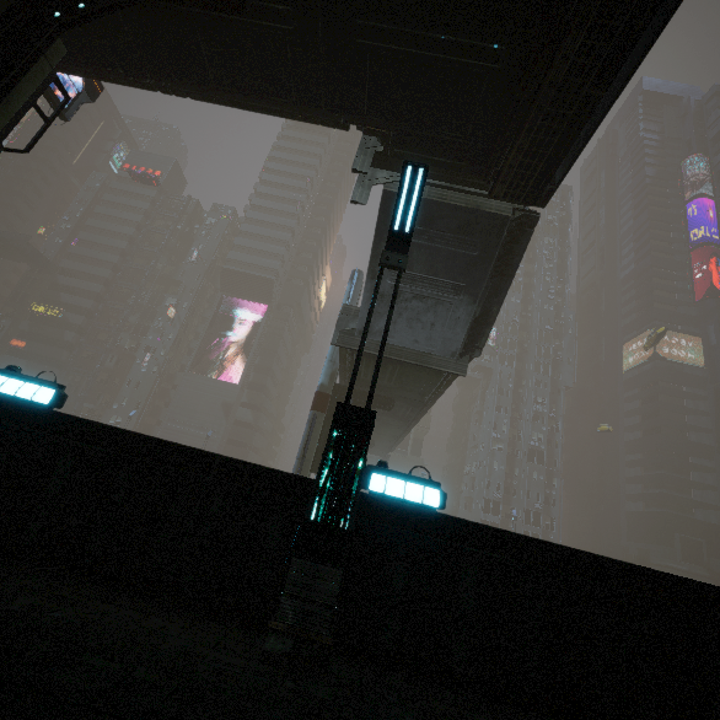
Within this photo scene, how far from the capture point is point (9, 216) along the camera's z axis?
71.2 m

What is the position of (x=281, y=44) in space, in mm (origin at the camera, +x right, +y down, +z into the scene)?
(-1824, -7367, 8928)

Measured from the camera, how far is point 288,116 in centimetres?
1151

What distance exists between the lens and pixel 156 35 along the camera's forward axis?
9372 millimetres

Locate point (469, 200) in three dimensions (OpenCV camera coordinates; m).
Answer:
(3.55, -5.16, 12.62)

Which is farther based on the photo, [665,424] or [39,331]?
[665,424]

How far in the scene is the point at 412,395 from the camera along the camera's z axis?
21007mm

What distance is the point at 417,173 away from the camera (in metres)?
6.27

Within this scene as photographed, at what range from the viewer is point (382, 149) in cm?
1144

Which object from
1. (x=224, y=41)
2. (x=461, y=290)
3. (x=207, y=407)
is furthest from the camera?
(x=207, y=407)

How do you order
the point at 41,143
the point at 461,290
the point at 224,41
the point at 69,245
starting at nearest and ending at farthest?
the point at 224,41 < the point at 461,290 < the point at 69,245 < the point at 41,143

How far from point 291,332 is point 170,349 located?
2076 cm

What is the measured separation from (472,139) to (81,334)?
71551 millimetres

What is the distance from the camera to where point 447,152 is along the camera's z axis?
10.6 m

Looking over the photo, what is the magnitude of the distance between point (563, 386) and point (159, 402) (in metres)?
69.5

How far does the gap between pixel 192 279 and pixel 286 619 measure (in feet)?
237

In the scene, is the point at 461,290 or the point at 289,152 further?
the point at 289,152

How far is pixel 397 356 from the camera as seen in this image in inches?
627

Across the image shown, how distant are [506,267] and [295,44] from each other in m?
9.08

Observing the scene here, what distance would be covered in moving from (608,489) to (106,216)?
101878 mm

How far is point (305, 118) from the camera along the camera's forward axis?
10.6 m

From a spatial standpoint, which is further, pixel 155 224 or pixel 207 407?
pixel 155 224

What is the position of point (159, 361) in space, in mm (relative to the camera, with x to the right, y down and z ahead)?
(-32463, 256, 63030)
